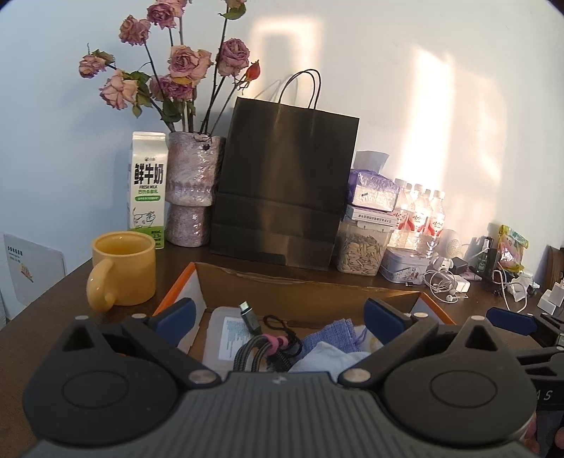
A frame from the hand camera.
Query: Estimate the camera's range to pixel (169, 202).
A) 175 mm
B) 547 mm
C) 309 mm
D) 967 mm
Result: B) 547 mm
Query: Pixel (415, 334) is less than 140 mm from camera, true?
A) Yes
B) No
Result: A) Yes
Query: nearer the camera? pixel (184, 146) or pixel (107, 190)
A) pixel (107, 190)
B) pixel (184, 146)
Result: B) pixel (184, 146)
Query: From this vantage point, how far off is pixel (82, 255)?
A) 1059 mm
B) 667 mm
Result: B) 667 mm
Query: what depth is pixel (234, 113) at
A) 482 mm
B) 737 mm
C) 1129 mm
D) 315 mm
Result: A) 482 mm
Query: Find the distance between pixel (404, 50) and the camera.
A) 526 mm
B) 241 mm
C) 356 mm
Result: A) 526 mm
Query: How much distance lies between pixel (415, 334) and pixel (184, 146), point to point?
A) 254 mm
B) 506 mm
Result: B) 506 mm
